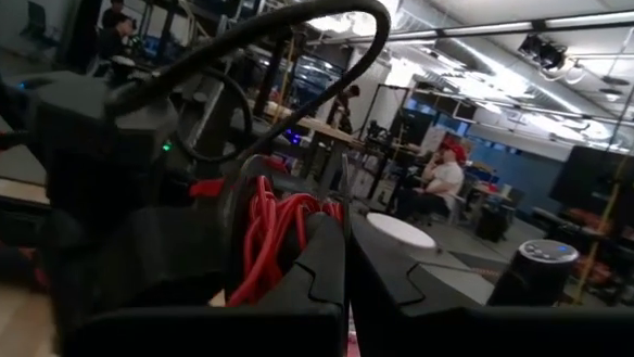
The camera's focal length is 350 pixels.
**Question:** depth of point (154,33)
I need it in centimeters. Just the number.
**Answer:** 430.9

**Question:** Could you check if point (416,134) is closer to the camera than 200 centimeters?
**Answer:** No

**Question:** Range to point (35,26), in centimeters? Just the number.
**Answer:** 421.5

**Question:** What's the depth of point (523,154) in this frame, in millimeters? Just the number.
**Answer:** 4824

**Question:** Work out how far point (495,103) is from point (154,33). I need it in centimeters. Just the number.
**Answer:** 464.6

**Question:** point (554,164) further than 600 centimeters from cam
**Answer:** No

